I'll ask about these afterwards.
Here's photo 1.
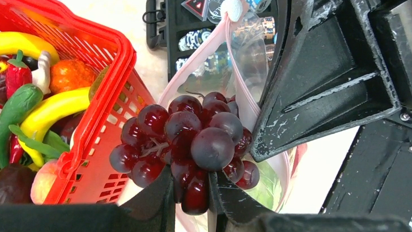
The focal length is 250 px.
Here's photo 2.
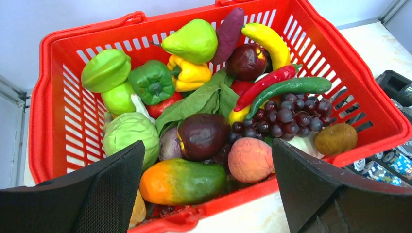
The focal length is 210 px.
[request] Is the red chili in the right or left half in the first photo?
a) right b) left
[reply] b
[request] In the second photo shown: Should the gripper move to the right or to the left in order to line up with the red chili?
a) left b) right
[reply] b
